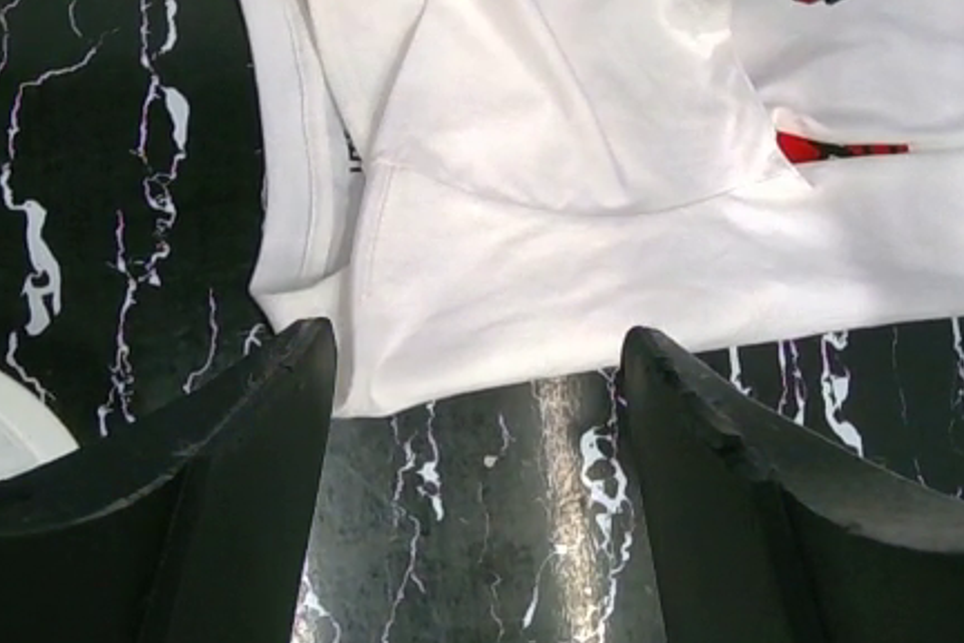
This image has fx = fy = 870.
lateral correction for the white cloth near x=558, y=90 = right
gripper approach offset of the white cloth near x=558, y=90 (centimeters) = 26
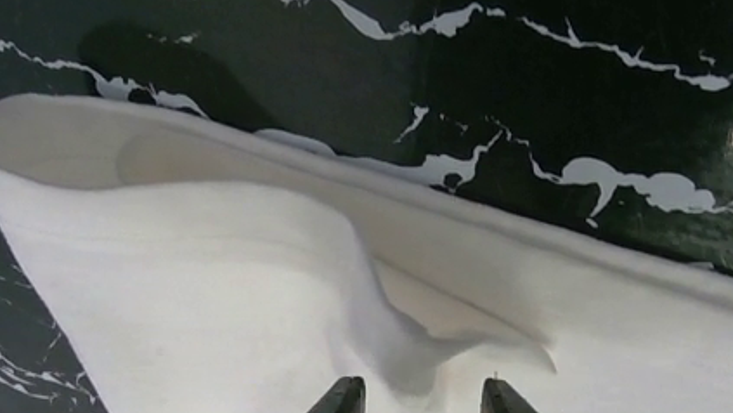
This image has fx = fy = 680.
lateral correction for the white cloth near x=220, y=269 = left
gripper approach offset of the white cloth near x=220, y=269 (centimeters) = 4
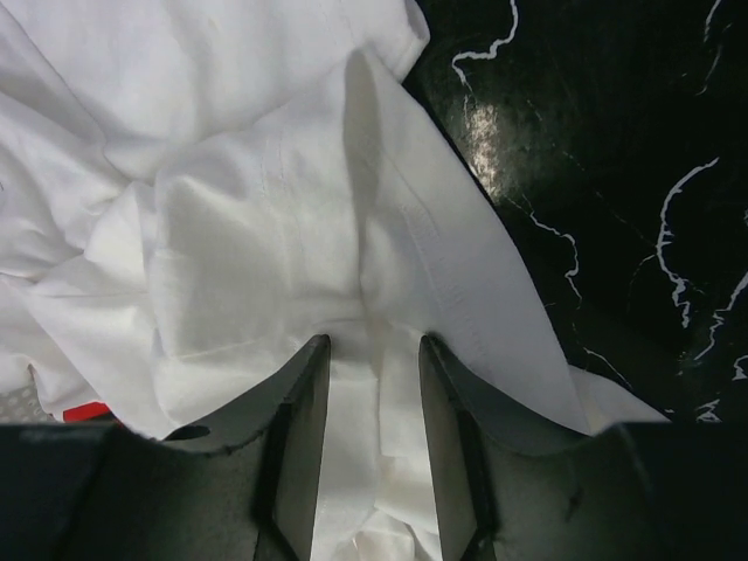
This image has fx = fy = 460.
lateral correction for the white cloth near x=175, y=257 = left
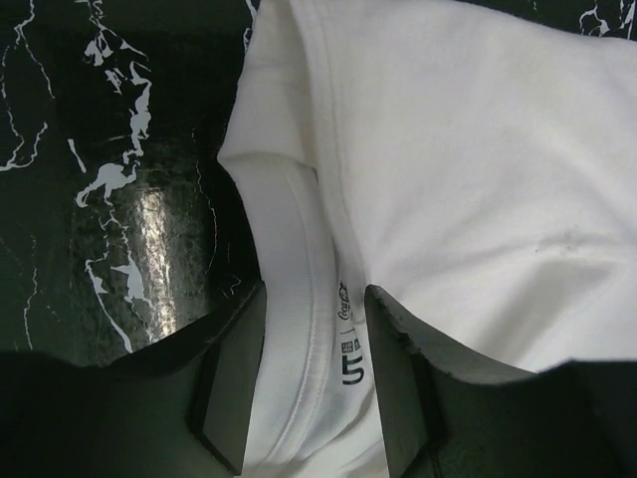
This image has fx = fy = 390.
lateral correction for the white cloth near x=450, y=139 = right
